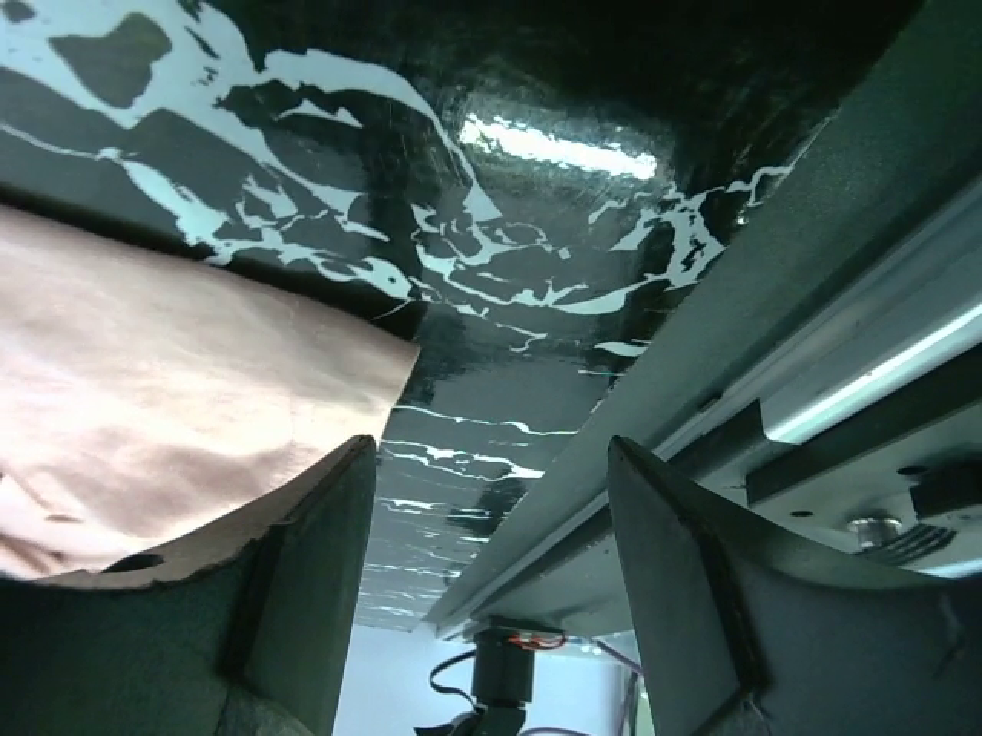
The pink cloth seen at x=172, y=387: how far in front of the fingers, along the direction the hand points in centimeters?
1.9

Checking alignment with the pink cloth seen at x=172, y=387: does the arm go left or right?
left

